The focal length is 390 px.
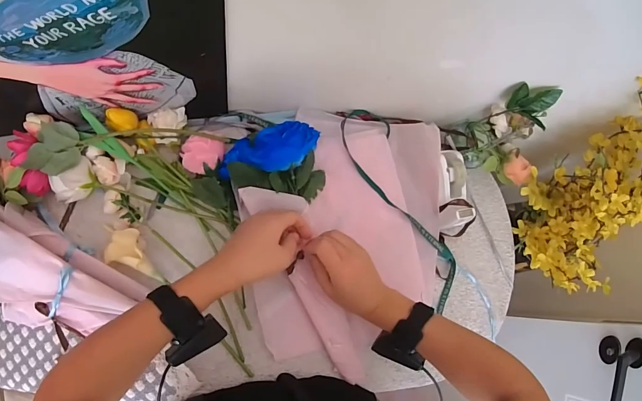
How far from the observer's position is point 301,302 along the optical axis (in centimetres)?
47.3

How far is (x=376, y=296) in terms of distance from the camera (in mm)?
434

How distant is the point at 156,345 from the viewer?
31.8 cm

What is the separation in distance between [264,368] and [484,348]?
27.9 cm

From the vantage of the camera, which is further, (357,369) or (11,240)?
(357,369)

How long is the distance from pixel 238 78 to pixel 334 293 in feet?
0.907

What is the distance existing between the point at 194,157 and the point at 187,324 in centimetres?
21.0

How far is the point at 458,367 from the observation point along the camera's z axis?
38.0 cm

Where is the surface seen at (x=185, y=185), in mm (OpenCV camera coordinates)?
(-171, -21, 465)

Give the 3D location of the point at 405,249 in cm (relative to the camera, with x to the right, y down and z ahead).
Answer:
(11.9, 6.6, 52.2)

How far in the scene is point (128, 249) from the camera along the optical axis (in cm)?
41.5

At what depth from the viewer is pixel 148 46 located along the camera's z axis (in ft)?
1.081

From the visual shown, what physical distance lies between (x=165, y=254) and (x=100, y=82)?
239mm

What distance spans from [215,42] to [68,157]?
0.807ft

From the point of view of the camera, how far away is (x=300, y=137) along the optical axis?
44.4 centimetres

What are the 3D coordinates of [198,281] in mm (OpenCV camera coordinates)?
(-119, 78, 355)

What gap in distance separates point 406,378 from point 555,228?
36.4 centimetres

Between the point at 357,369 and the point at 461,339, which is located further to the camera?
the point at 357,369

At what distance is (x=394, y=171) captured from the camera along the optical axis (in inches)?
21.13

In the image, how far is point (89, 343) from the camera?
0.937 ft
